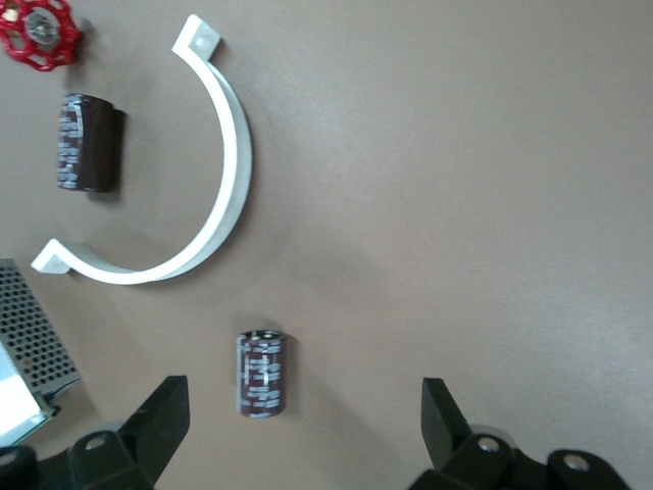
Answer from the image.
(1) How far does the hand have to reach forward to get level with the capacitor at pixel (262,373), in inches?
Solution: 2.7 in forward.
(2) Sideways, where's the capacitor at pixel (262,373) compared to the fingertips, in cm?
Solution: For the capacitor at pixel (262,373): 2.9 cm left.
